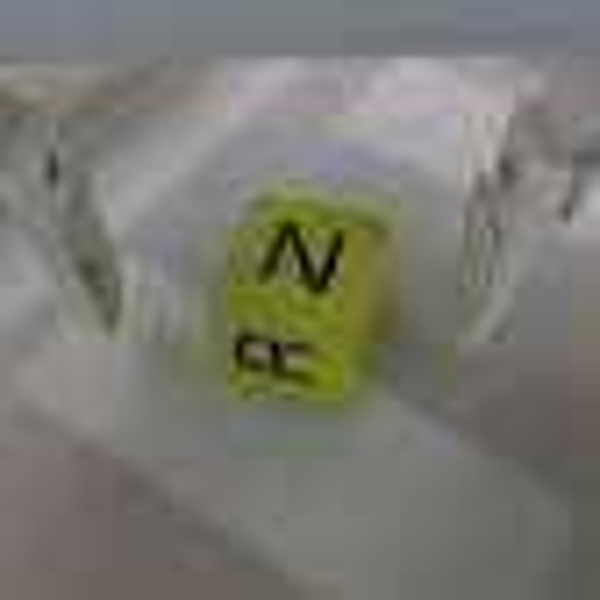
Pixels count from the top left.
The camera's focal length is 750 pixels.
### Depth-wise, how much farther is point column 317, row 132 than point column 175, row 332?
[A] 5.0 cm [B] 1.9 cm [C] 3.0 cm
[A]

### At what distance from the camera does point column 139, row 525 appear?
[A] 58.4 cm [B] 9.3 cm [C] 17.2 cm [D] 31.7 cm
[C]

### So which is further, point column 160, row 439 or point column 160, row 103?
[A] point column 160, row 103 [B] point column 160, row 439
[A]

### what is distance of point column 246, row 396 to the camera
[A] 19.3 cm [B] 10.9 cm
[A]

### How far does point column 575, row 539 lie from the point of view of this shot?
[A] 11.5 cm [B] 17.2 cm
[B]

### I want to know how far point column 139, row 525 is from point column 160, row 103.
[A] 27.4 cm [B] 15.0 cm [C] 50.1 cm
[B]

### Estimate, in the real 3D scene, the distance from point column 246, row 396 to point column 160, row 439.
2.4 cm

